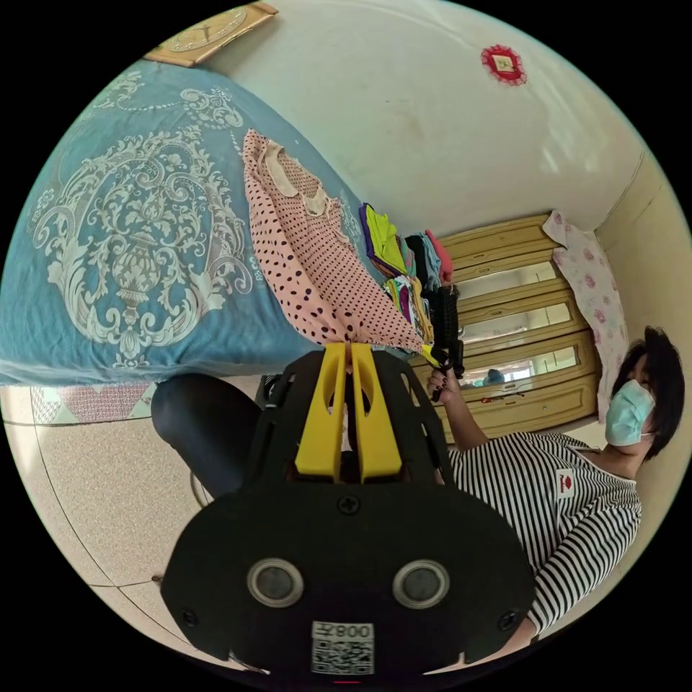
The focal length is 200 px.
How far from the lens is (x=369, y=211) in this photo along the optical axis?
1084mm

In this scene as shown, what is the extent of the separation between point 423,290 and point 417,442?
5.001ft

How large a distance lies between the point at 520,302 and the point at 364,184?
160.7 centimetres

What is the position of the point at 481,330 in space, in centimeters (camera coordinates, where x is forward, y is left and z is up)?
(158.8, -120.1, 19.5)

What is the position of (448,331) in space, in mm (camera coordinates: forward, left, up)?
(1297, -699, 145)

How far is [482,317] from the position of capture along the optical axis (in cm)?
157.0

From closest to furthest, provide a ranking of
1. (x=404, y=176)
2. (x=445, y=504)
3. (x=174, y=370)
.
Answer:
(x=445, y=504) → (x=174, y=370) → (x=404, y=176)

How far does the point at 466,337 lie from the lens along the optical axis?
1.66 meters

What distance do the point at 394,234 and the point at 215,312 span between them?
1403 mm

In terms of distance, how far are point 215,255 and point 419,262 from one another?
1.44 m

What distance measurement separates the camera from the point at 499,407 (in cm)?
145.5

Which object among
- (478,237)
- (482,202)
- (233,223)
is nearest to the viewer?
(233,223)

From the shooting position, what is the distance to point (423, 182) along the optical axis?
105.2cm

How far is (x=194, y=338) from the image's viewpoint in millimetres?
251

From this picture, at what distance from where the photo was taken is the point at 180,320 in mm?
230

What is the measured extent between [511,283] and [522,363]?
72.4 centimetres

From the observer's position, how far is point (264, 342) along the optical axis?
1.219ft

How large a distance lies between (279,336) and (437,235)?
6.665 feet

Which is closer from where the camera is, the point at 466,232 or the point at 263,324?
the point at 263,324

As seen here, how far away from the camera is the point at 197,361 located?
11.15 inches

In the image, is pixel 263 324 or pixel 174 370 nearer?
pixel 174 370

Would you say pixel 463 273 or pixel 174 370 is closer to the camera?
pixel 174 370

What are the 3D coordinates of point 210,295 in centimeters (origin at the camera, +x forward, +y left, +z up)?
(28.0, 22.6, 9.3)
